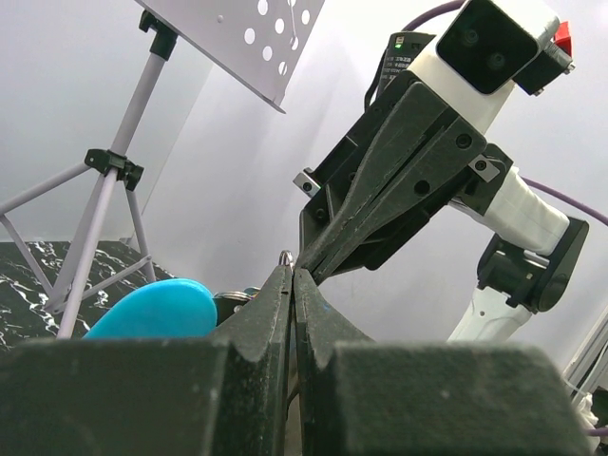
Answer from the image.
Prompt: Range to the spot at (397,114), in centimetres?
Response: 18.8 cm

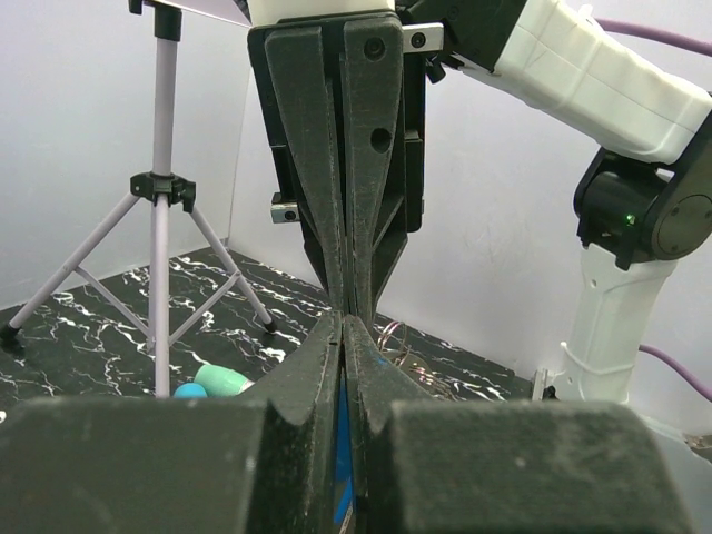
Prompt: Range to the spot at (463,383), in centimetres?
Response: 72.2 cm

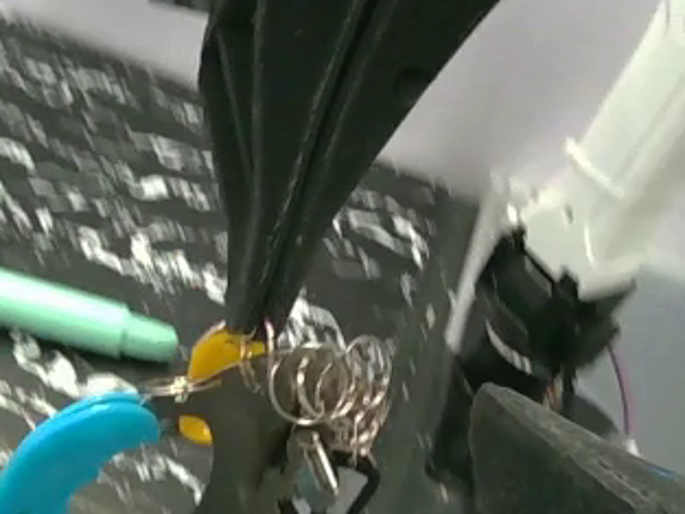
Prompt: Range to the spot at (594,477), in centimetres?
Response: 10.3 cm

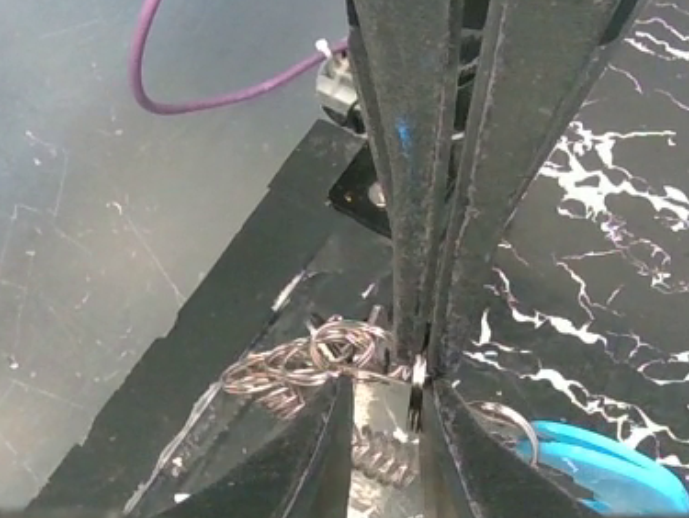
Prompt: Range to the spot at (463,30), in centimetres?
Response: 11.2 cm

